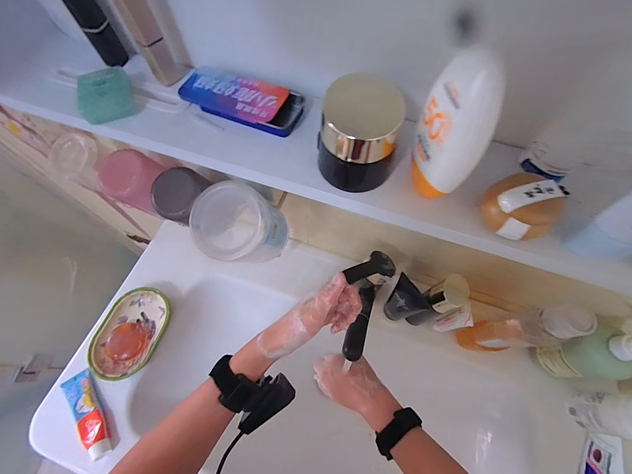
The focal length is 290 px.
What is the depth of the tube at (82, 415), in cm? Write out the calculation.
Endpoints: (73, 375), (102, 457)
True span ≈ 14.0 cm
Span in pixels = √((102 - 73)² + (457 - 375)²) = 87 px
Distance from the camera = focal length · true span / span in pixels = 290 · 14.0 / 87 = 46.7 cm
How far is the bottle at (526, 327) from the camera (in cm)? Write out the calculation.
Endpoints: (458, 344), (596, 316)
True span ≈ 20.3 cm
Span in pixels = √((596 - 458)² + (344 - 316)²) = 141 px
Distance from the camera = focal length · true span / span in pixels = 290 · 20.3 / 141 = 41.8 cm
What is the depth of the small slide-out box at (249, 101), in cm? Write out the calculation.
Endpoints: (185, 80), (300, 118)
True span ≈ 10.7 cm
Span in pixels = √((300 - 185)² + (118 - 80)²) = 121 px
Distance from the camera = focal length · true span / span in pixels = 290 · 10.7 / 121 = 25.6 cm
